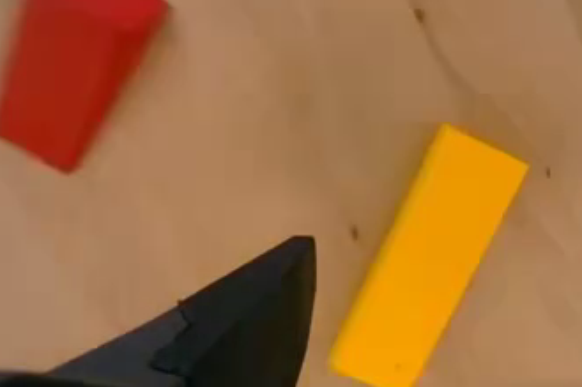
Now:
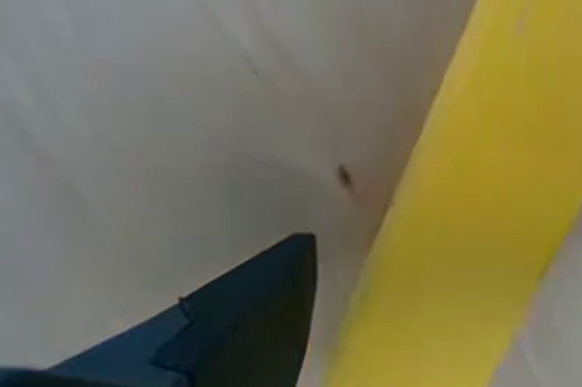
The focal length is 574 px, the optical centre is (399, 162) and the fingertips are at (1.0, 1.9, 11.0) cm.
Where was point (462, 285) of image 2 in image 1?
[415, 296]
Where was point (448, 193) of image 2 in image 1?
[411, 246]
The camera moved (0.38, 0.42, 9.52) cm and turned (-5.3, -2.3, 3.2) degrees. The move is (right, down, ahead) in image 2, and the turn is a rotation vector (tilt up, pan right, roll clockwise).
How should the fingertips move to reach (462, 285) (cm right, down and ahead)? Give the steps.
Same point in image 1: (415, 296)
Lens distortion: small
With the camera's turn undone = (415, 296) rotated by (5.3, 2.3, -3.2) degrees = (444, 240)
Disparity in y = 240 - 285 = -45 px
Pixels from centre = 240 - 162 = 78 px
Depth = (focal length * move down - pixels from centre * move ahead) / disparity = (574 * 0.42 - 78 * 9.52) / (-45) = (241.08 - 742.56) / (-45) = -501.48 / (-45) = 11.1 cm
Right of the camera = (x - centre x) * depth / focal length = (462 - 399) * 11.1 / 574 = 1.2 cm
Down from the camera = (y - centre y) * depth / focal length = (285 - 162) * 11.1 / 574 = 2.4 cm
From the fingertips = (right, down, depth) - fingertips = (1.2, 2.4, 11.1) - (1.0, 1.9, 11.0) = (0.2, 0.5, 0.1) cm
Between the fingers? yes
